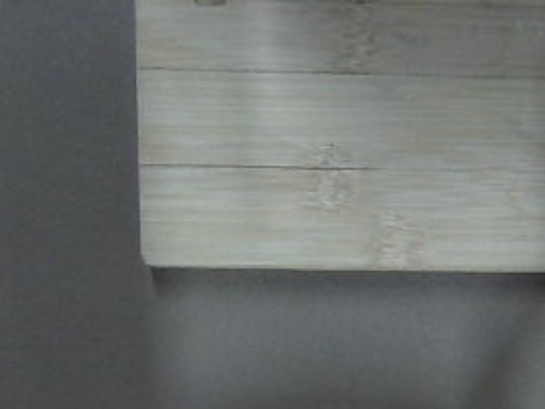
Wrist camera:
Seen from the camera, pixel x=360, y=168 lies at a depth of 11.9 inches.
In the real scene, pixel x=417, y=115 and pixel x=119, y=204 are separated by 4.2 inches, point to point.
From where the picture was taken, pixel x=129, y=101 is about 12.6 inches away.
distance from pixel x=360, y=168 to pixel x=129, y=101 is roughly 3.2 inches
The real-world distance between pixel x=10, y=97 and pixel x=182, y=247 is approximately 3.1 inches.
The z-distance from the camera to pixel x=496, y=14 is 11.7 inches.
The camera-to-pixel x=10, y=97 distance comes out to 12.8 inches.
